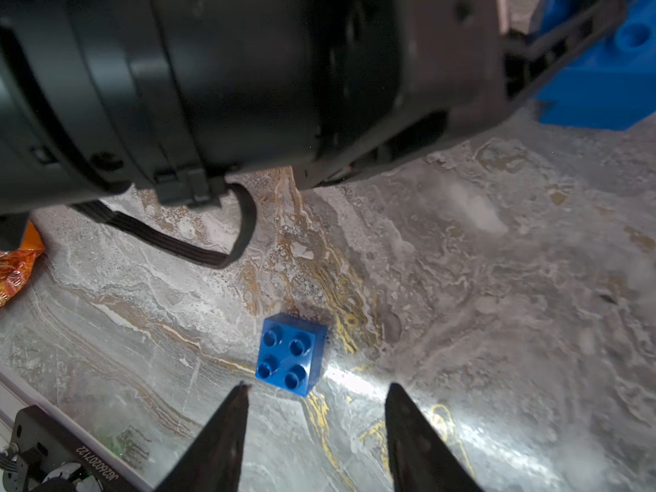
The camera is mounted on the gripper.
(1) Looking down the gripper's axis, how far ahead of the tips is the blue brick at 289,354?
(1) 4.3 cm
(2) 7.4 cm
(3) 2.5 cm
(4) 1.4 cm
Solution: (1)
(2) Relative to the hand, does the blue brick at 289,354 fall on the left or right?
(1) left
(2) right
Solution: (1)
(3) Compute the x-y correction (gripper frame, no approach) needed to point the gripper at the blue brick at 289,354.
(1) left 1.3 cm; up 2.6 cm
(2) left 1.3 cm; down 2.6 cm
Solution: (2)
